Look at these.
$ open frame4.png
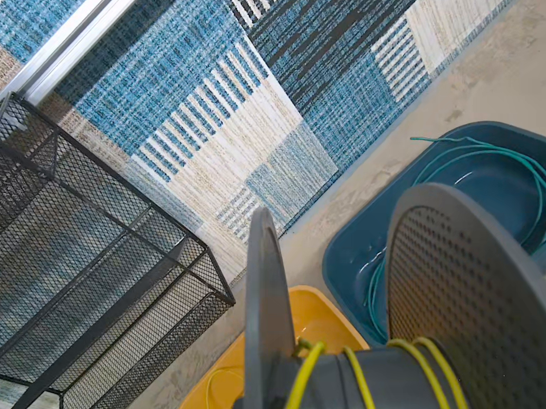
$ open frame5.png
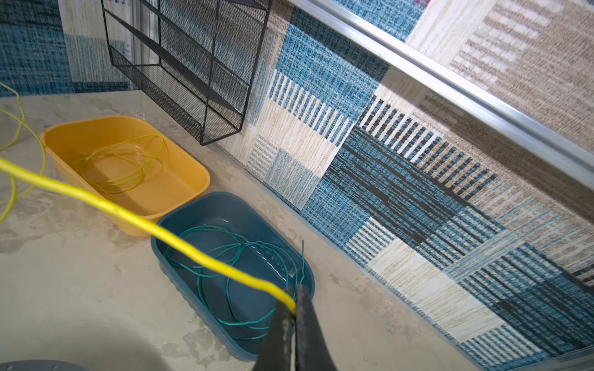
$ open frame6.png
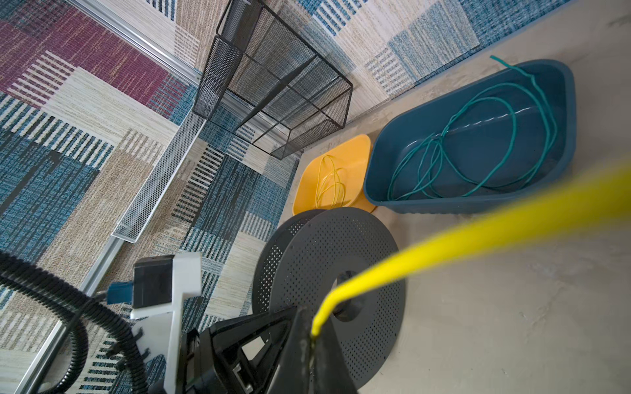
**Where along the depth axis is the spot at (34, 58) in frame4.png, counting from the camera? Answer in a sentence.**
From where the picture was taken, the spot at (34, 58) in frame4.png is about 34.3 centimeters away.

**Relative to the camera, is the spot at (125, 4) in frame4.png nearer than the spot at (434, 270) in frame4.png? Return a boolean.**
false

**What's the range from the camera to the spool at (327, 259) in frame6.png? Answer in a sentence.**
The z-distance from the camera to the spool at (327, 259) in frame6.png is 24.0 centimeters.

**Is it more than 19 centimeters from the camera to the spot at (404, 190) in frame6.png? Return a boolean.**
true

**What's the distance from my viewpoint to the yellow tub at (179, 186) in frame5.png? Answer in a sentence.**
The camera's distance to the yellow tub at (179, 186) in frame5.png comes out to 44.1 centimeters.

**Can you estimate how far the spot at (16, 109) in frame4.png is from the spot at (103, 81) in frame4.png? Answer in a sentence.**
In the real scene, the spot at (103, 81) in frame4.png and the spot at (16, 109) in frame4.png are separated by 10.2 centimeters, point to point.

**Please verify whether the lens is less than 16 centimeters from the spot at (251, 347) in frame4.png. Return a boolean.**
true

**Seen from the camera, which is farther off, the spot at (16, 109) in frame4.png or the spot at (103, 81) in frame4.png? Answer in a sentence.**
Ranking the spot at (16, 109) in frame4.png and the spot at (103, 81) in frame4.png by depth, the farther comes out as the spot at (103, 81) in frame4.png.

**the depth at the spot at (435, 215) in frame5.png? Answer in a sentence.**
The camera's distance to the spot at (435, 215) in frame5.png comes out to 42.0 centimeters.

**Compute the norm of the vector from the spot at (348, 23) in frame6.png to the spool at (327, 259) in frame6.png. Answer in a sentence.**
The 3D distance between the spot at (348, 23) in frame6.png and the spool at (327, 259) in frame6.png comes to 46.2 centimeters.

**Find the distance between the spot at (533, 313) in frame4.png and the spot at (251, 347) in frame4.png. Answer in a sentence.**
As the crow flies, the spot at (533, 313) in frame4.png to the spot at (251, 347) in frame4.png is 6.0 centimeters.

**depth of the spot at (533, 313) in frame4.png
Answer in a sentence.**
Relative to the camera, the spot at (533, 313) in frame4.png sits at a depth of 7.6 centimeters.

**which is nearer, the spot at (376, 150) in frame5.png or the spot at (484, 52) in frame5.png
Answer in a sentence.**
Between the spot at (376, 150) in frame5.png and the spot at (484, 52) in frame5.png, the one closer to the camera is the spot at (484, 52) in frame5.png.

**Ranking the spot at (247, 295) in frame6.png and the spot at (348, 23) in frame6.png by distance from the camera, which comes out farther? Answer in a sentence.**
Comparing how far the spot at (247, 295) in frame6.png and the spot at (348, 23) in frame6.png are from the camera, the farther is the spot at (247, 295) in frame6.png.

